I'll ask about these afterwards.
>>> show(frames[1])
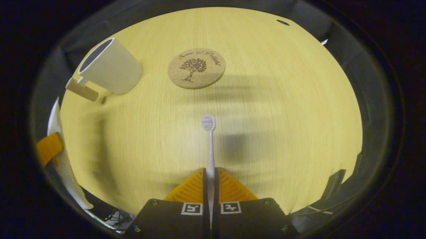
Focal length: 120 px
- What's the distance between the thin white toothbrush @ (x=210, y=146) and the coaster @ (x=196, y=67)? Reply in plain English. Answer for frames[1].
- roughly 13.5 cm
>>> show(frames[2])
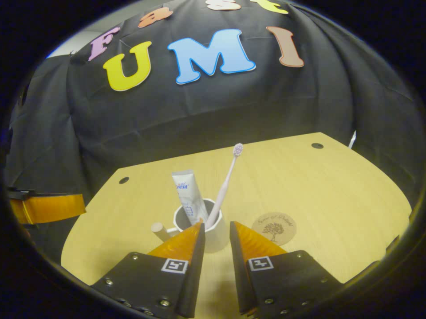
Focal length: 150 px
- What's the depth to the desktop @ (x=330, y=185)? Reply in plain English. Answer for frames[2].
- The desktop @ (x=330, y=185) sits about 28.5 cm away.
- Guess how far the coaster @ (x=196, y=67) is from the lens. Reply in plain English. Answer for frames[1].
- The camera is 17.1 cm from the coaster @ (x=196, y=67).
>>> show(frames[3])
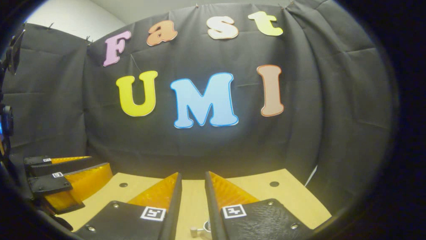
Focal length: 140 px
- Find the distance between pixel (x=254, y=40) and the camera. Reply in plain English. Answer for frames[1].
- Close to 18.8 cm.
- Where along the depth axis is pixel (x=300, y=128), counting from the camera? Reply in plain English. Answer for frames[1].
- I'd say 14.5 cm.
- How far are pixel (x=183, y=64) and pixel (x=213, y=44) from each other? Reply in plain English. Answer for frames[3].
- 22.2 cm
